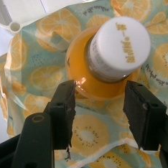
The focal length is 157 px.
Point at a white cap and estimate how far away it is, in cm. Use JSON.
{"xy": [120, 43], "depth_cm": 7.9}
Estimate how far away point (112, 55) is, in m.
0.075
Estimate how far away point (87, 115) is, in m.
0.170
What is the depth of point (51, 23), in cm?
16.2
